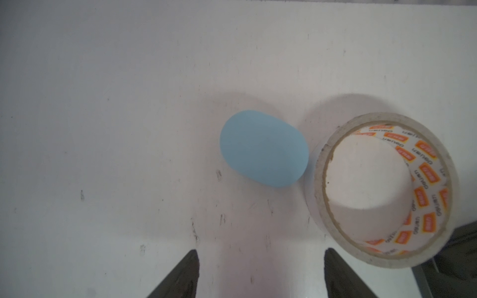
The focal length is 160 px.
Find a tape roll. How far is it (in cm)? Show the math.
Position in the image: (418, 240)
Edge pixels: (337, 243), (435, 136)
Size in pixels = sqrt((435 - 337)^2 + (243 - 136)^2) = 145 px
Actual size: about 9.5 cm
Depth = focal length * actual size / size in pixels = 160 * 9.5 / 145 = 10.5 cm
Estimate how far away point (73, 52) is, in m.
0.146
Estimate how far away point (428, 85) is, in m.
0.141
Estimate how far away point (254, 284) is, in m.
0.125
